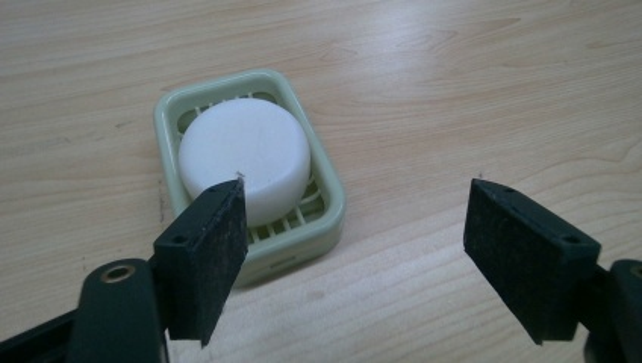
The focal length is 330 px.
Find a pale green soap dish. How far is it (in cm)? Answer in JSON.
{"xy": [291, 241], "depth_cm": 15.8}
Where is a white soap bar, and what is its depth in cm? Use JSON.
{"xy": [244, 141], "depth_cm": 16.7}
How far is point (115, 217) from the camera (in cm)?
19.5
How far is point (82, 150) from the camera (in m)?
0.216
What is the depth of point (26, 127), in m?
0.223
